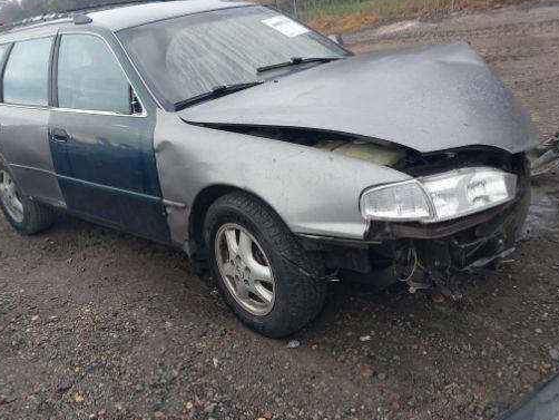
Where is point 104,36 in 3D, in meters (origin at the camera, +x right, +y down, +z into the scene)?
(-1.11, -1.10, 3.53)

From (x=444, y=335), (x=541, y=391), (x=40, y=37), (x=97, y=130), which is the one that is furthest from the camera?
(x=40, y=37)

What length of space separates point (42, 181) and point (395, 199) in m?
2.99

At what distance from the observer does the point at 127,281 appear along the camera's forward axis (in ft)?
12.9

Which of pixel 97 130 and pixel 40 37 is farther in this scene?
pixel 40 37

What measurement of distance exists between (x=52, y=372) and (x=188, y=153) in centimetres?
141

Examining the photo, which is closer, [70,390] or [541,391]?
[541,391]

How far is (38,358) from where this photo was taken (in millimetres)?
3210

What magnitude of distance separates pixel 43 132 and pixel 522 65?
7.03 m

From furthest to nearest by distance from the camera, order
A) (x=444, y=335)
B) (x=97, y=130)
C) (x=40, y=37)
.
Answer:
1. (x=40, y=37)
2. (x=97, y=130)
3. (x=444, y=335)

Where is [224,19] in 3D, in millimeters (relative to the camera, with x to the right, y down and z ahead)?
(-384, -1325, 3926)

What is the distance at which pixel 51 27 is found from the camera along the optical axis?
4096mm

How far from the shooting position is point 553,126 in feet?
17.9

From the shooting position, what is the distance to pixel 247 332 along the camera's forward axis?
3.14m

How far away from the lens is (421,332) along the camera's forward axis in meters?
2.92

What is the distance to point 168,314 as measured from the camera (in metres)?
3.42

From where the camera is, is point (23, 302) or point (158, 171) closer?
point (158, 171)

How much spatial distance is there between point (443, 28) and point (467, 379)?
484 inches

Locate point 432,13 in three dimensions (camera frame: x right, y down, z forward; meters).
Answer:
(4.07, -5.22, 15.27)

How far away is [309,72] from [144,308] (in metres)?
1.78

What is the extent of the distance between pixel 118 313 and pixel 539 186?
10.4 feet

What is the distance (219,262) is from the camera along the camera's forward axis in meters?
3.12

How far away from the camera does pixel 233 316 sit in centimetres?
330
